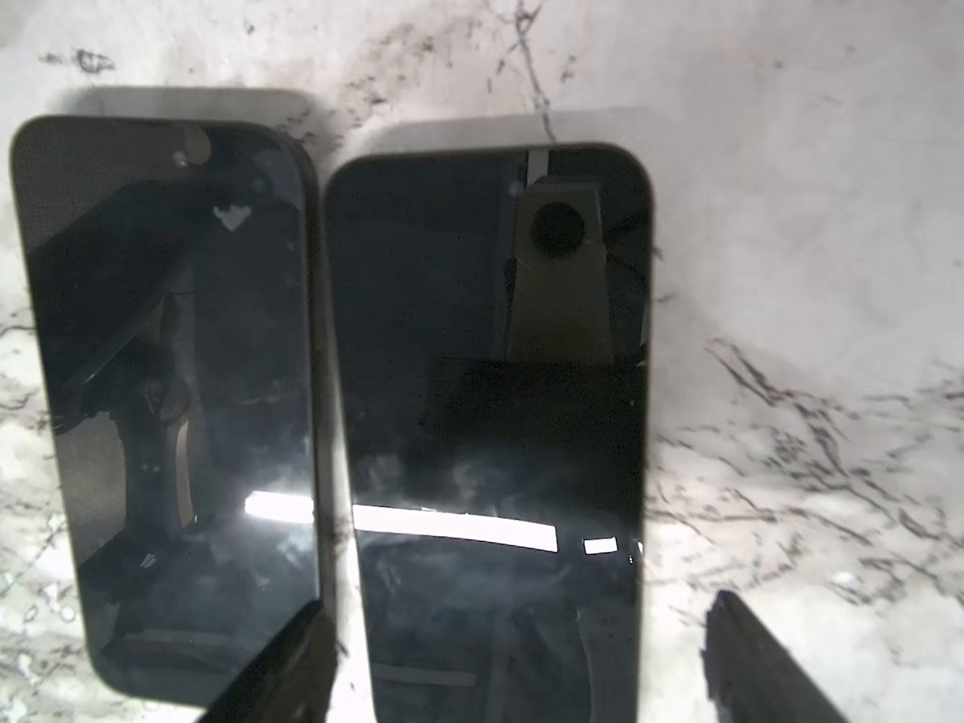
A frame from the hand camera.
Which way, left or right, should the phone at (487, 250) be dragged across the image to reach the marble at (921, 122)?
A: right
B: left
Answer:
A
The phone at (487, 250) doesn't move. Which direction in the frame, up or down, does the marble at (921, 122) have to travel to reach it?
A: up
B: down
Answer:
B
